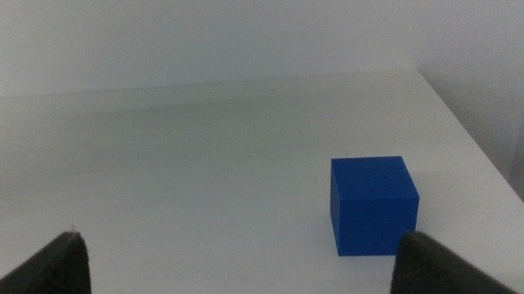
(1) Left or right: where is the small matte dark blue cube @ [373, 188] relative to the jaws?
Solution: Right
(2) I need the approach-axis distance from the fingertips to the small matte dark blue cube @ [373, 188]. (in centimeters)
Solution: 20.4 cm
